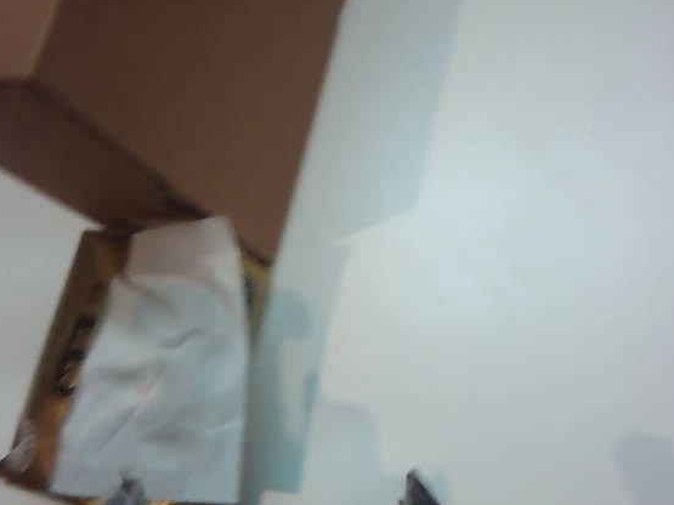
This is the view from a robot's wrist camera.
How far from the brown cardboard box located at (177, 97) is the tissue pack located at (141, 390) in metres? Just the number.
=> 0.134
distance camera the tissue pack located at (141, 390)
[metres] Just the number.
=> 0.256
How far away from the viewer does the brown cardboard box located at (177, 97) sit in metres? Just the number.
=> 0.232
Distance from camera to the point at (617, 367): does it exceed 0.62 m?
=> No
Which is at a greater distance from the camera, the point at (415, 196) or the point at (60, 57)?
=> point at (415, 196)
